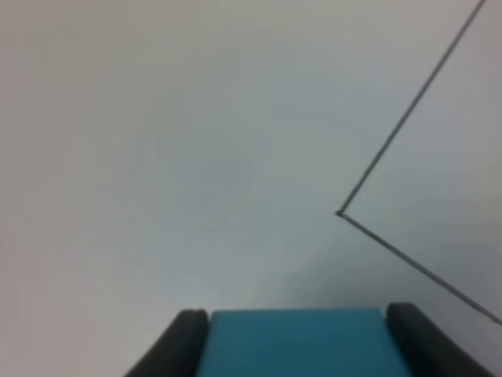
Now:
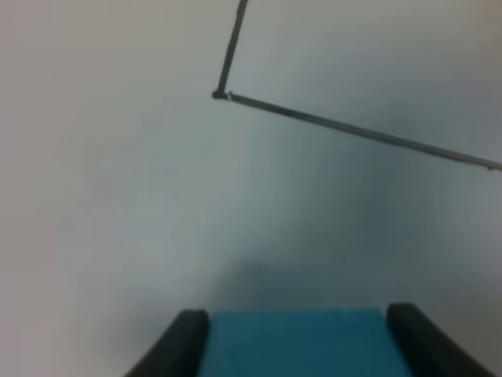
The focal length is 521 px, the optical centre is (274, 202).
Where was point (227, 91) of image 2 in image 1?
[345, 214]
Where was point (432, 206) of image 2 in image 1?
[448, 331]
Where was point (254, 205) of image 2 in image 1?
[336, 287]
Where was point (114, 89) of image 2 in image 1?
[279, 189]
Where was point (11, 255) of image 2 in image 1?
[183, 262]
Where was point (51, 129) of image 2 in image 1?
[234, 198]
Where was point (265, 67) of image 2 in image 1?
[372, 208]
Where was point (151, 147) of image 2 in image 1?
[287, 230]
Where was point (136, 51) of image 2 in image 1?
[299, 172]
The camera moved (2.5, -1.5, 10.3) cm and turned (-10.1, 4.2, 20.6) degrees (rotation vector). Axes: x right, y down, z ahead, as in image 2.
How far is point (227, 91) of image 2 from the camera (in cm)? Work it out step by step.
Same point in image 1: (345, 214)
Lens distortion: small
With the camera's turn undone = (345, 214) rotated by (10.1, -4.2, -20.6) degrees = (291, 104)
Disparity in x = 291 − 227 = 64 px
Pixels from centre = 291 − 274 = 17 px
Depth = (focal length × move right − pixels from centre × move ahead) ÷ disparity = (521 × 2.5 − 17 × 10.3) ÷ 64 = (1302.5 − 175.1) ÷ 64 = 1127.4 ÷ 64 = 17.6 cm
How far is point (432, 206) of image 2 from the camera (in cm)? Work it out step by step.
Same point in image 1: (448, 331)
Lens distortion: small
With the camera's turn undone = (448, 331) rotated by (10.1, -4.2, -20.6) degrees = (421, 177)
Disparity in y = 177 − 206 = -29 px
Pixels from centre = 177 − 202 = -25 px
Depth = (focal length × move down − pixels from centre × move ahead) ÷ disparity = (521 × (-1.5) − (-25) × 10.3) ÷ (-29) = (-781.5 − (-257.5)) ÷ (-29) = -524 ÷ (-29) = 18.1 cm
